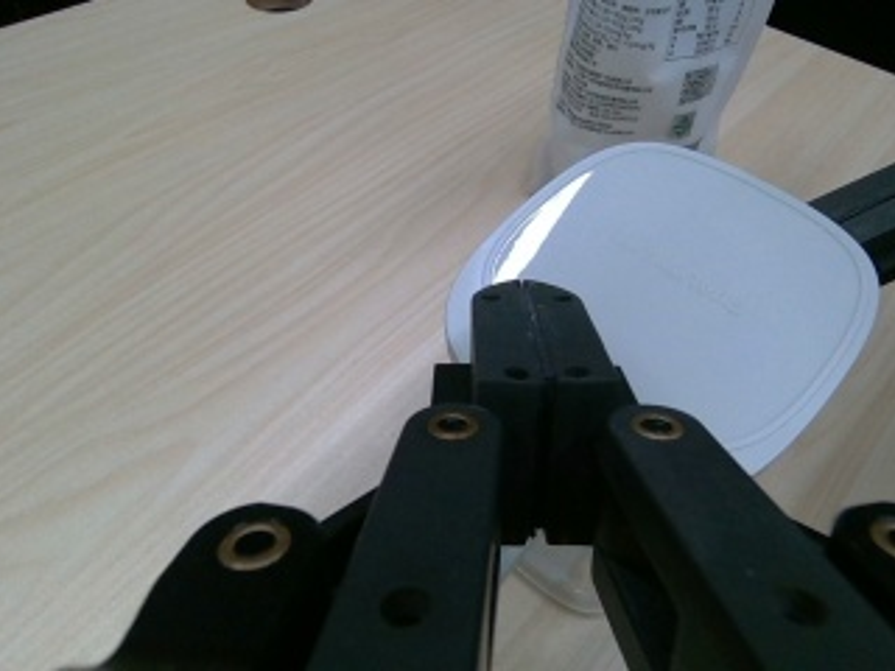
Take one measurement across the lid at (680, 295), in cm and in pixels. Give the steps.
True size ≈ 7.3 cm
Edges: (503, 227), (850, 360)
Apparent size = √((850 − 503)² + (360 − 227)²) = 372 px
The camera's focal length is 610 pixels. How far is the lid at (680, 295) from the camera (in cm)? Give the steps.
Distance = focal length × true size / apparent size = 610 × 7.3 / 372 = 12.0 cm
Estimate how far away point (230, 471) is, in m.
0.22
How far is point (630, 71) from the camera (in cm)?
24.5
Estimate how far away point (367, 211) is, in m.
0.31
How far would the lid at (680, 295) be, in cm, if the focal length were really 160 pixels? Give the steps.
Distance = focal length × true size / apparent size = 160 × 7.3 / 372 = 3.1 cm
